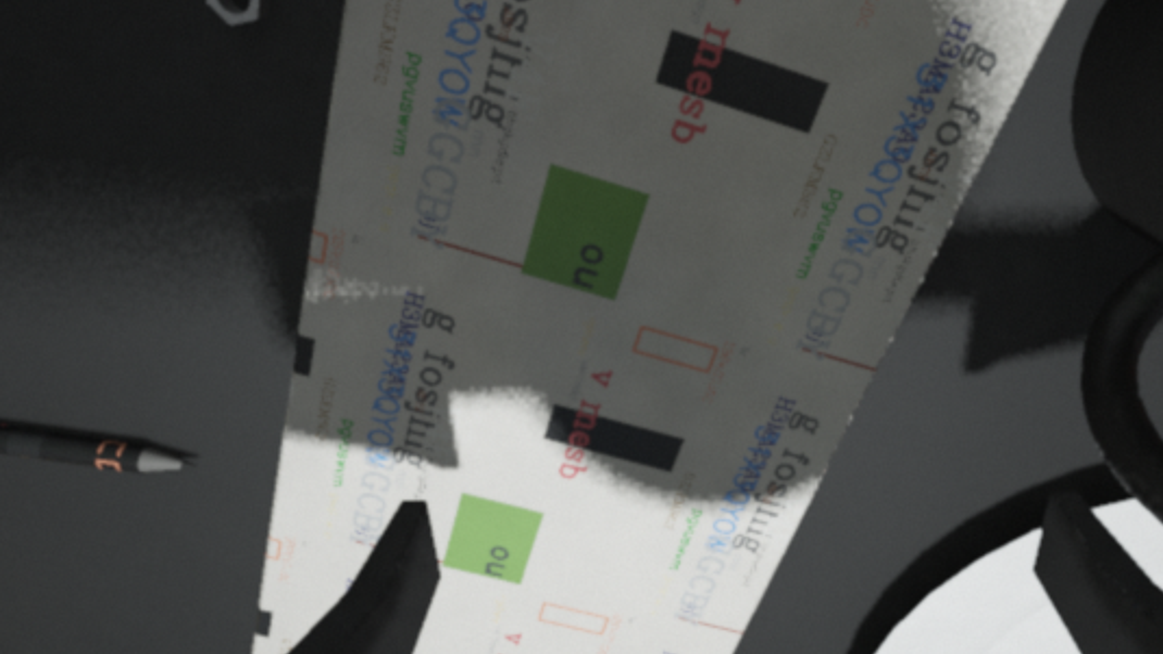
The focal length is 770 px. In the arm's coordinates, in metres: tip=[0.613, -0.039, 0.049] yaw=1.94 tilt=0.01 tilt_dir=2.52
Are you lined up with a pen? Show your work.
Pen: pixel (24, 442)
Where the gripper would land: (724, 443)
Gap right in the picture ≈ -0.174 m
Gap up in the picture ≈ -0.011 m
Picture right, in the arm's axes = (cos(yaw), sin(yaw)) = (cos(1.94), sin(1.94)) = (-0.361, 0.933)
Picture up, in the arm's axes = (-sin(yaw), cos(yaw)) = (-0.933, -0.361)
Move = gap right × picture right + gap up × picture up = -0.174 × (-0.361, 0.933) + (-0.011) × (-0.933, -0.361) = (0.073, -0.158) m
Goal = tip + move = (0.613, -0.039) + (0.073, -0.158) = (0.686, -0.197) m
Length of the move = √(0.073² + (-0.158)²) = 0.174 m
Lined up (within 0.02 m)? 0.174 ≥ 0.02, so no
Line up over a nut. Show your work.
Nut: pixel (224, 3)
Where the gripper would land: (724, 443)
Gap right in the picture ≈ -0.097 m
Gap up in the picture ≈ 0.089 m
Picture right, in the arm's axes = (cos(yaw), sin(yaw)) = (cos(1.94), sin(1.94)) = (-0.361, 0.933)
Picture up, in the arm's axes = (-sin(yaw), cos(yaw)) = (-0.933, -0.361)
Move = gap right × picture right + gap up × picture up = -0.097 × (-0.361, 0.933) + 0.089 × (-0.933, -0.361) = (-0.048, -0.123) m
Goal = tip + move = (0.613, -0.039) + (-0.048, -0.123) = (0.565, -0.162) m
Length of the move = √((-0.048)² + (-0.123)²) = 0.132 m
Lined up before the move (within 0.02 m)? 0.132 ≥ 0.02, so no
